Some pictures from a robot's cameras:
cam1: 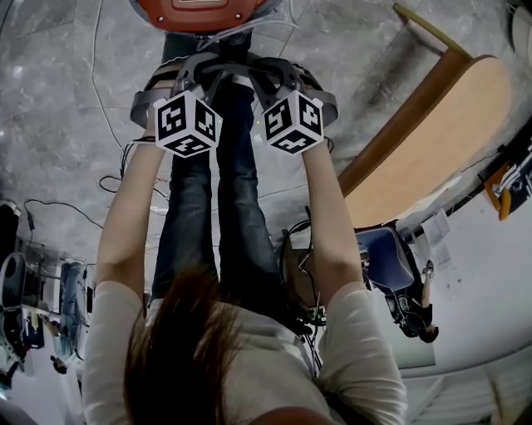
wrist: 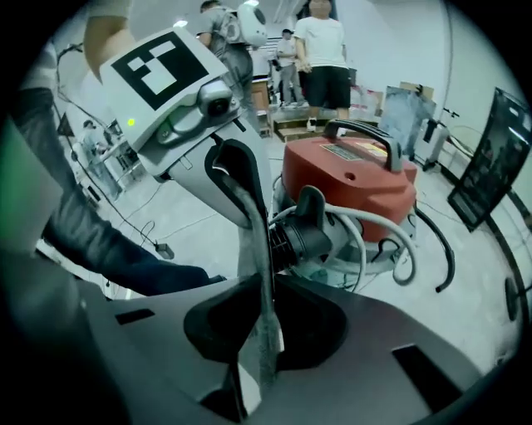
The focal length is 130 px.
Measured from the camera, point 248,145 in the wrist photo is 12 centimeters away.
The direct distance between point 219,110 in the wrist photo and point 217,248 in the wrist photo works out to 62 centimeters.
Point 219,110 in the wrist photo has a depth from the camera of 9 centimeters.
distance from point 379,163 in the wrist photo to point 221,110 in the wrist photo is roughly 20 centimeters
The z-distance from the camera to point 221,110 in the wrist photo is 9 centimeters.
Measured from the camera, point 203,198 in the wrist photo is 11 centimeters away.
